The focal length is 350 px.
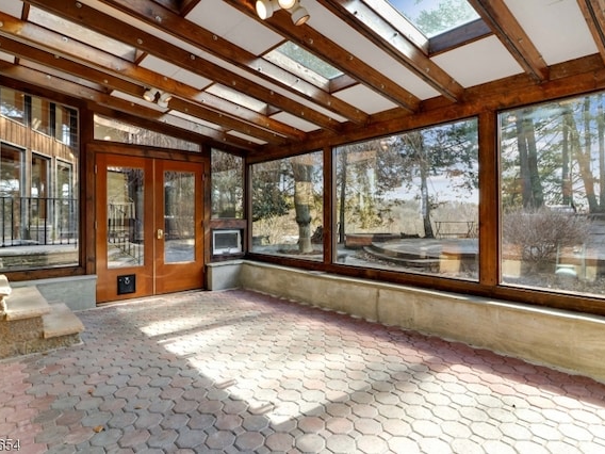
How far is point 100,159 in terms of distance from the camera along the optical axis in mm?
5338

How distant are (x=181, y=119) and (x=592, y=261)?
5.51m

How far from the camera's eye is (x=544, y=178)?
11.1ft

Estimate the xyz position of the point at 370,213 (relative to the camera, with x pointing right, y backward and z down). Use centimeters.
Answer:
(96, -505, -19)

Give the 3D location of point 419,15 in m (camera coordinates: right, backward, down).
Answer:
(0.93, -2.82, -1.68)

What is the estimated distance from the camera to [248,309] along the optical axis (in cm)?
506

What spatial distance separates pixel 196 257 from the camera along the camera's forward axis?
20.8 feet

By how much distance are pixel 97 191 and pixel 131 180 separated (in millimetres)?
516

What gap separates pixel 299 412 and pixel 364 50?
2.92 m

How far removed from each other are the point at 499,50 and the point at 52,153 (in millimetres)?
5670

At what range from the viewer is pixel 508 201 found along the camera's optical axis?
3.58m

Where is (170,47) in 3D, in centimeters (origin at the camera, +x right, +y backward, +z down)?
(-122, -330, -167)

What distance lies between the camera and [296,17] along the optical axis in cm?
245

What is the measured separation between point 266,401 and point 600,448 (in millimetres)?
1989

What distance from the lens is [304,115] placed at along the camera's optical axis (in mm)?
4527

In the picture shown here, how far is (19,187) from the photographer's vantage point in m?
4.89

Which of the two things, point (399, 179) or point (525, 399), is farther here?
point (399, 179)

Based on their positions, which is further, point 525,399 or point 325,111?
point 325,111

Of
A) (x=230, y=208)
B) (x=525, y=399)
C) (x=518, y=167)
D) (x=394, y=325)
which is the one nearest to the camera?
(x=525, y=399)

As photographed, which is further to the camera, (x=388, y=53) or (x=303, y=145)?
(x=303, y=145)

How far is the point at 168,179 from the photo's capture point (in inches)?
237

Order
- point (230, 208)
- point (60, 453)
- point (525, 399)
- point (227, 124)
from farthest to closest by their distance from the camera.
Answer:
point (230, 208)
point (227, 124)
point (525, 399)
point (60, 453)

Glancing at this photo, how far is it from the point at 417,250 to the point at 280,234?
271 centimetres
